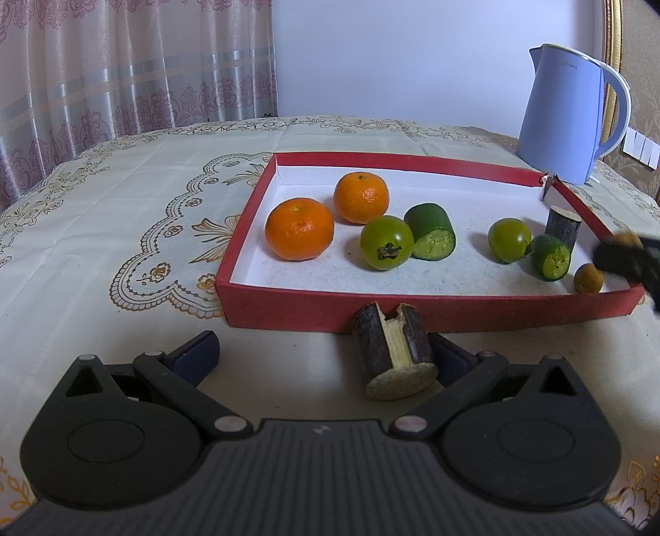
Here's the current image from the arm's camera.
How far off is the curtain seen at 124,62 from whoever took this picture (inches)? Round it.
Estimated at 24 inches.
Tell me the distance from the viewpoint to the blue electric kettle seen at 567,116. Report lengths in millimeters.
Its depth is about 332 millimeters.
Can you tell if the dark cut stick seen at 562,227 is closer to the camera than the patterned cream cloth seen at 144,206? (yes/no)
yes
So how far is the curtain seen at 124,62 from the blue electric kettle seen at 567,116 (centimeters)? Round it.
The distance is about 106 centimeters.
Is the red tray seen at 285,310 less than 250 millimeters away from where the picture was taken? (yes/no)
yes
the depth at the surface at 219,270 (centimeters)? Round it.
It's about 15 centimeters away.
